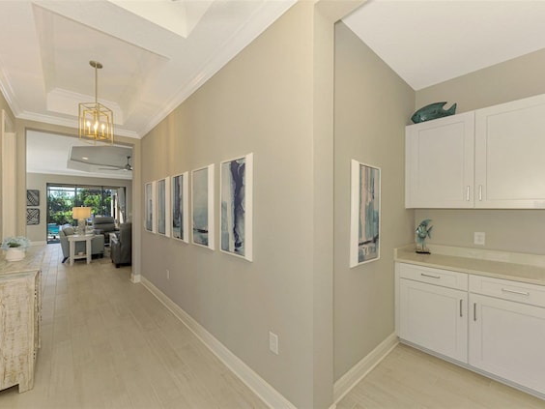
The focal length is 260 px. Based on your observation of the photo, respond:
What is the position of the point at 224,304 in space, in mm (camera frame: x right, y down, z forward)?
(-439, 898, 2323)

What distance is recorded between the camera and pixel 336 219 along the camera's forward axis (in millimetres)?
1879

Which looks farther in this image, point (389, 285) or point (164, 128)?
point (164, 128)

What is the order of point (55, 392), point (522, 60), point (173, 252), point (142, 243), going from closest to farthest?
point (55, 392) < point (522, 60) < point (173, 252) < point (142, 243)

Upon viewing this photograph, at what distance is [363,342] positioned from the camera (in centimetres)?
220

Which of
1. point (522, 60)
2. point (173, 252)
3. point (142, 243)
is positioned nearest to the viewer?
point (522, 60)

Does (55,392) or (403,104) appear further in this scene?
(403,104)

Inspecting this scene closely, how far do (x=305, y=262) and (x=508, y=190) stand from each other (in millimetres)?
1963

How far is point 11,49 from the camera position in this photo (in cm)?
207

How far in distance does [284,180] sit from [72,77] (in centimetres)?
317

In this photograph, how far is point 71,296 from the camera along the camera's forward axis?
3.78 metres

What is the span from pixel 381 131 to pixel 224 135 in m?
1.42

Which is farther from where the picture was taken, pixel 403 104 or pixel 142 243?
pixel 142 243

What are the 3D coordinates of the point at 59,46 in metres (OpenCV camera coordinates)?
(-2.10, -1.55, 2.43)

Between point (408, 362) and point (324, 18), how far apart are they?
2.77 meters

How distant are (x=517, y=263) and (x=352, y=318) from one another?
5.35ft

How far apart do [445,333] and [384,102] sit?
212cm

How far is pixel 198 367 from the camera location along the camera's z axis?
2203mm

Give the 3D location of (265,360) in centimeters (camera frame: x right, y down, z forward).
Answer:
(-6, 114, 190)

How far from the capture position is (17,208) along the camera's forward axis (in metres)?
3.39

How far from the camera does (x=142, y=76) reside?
118 inches

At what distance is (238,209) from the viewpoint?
2.09 metres

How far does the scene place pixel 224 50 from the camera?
2.17m
